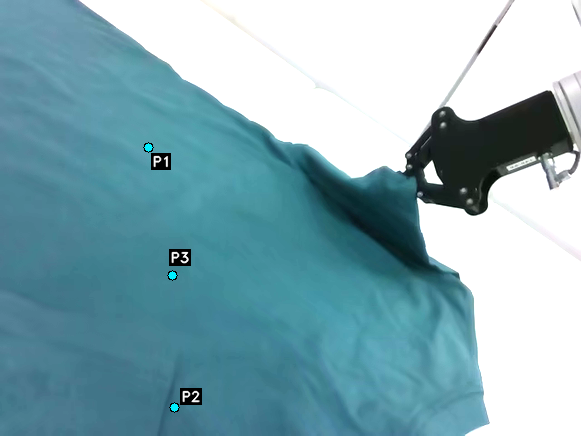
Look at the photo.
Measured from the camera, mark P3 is 359mm away.
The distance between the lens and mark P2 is 282mm.
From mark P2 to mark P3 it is 99mm.
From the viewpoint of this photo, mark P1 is 475mm away.
